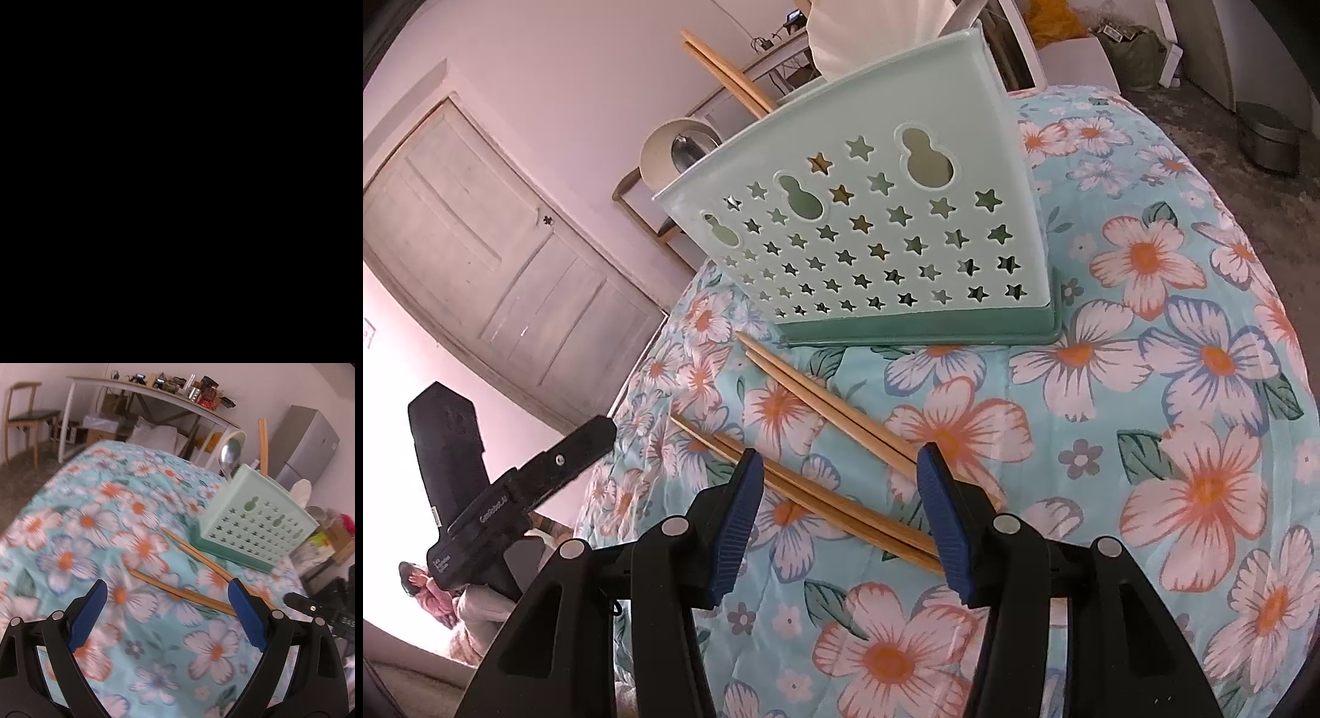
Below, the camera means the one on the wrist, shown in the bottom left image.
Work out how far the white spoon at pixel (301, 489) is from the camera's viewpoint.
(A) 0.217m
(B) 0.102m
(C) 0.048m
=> (A) 0.217m
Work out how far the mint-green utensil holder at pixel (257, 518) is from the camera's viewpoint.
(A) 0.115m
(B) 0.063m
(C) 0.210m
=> (C) 0.210m
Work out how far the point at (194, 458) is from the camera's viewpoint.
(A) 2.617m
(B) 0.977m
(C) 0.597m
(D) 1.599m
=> (D) 1.599m
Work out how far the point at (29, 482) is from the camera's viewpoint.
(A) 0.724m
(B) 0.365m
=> (A) 0.724m
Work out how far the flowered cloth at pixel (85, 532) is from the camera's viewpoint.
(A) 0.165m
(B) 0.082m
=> (A) 0.165m
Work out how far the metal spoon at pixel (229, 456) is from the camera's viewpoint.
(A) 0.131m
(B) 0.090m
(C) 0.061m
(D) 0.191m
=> (D) 0.191m
